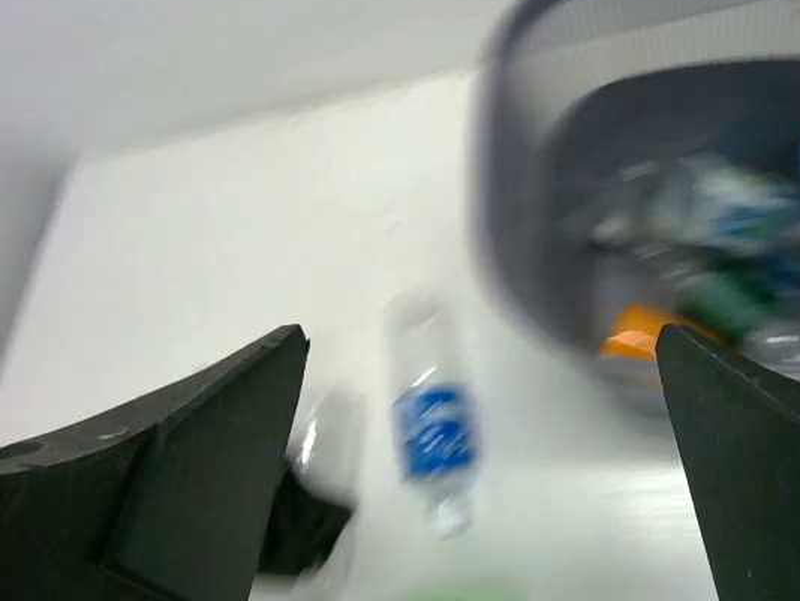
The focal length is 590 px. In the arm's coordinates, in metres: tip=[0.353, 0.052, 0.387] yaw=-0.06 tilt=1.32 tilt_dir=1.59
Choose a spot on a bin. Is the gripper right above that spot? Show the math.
Bin: pixel (740, 39)
Where the gripper would land: (633, 475)
Gap right in the image ≈ 0.117 m
Gap up in the image ≈ 0.236 m
Image right, in the arm's axes = (cos(yaw), sin(yaw)) = (cos(-0.06), sin(-0.06)) = (0.998, -0.060)
Image up, in the arm's axes = (-sin(yaw), cos(yaw)) = (0.060, 0.998)
Move = gap right × image right + gap up × image up = 0.117 × (0.998, -0.060) + 0.236 × (0.060, 0.998) = (0.131, 0.229) m
Goal = tip + move = (0.353, 0.052) + (0.131, 0.229) = (0.484, 0.281) m
Length of the move = √(0.131² + 0.229²) = 0.264 m
Lined up (within 0.02 m)? 0.264 ≥ 0.02, so no
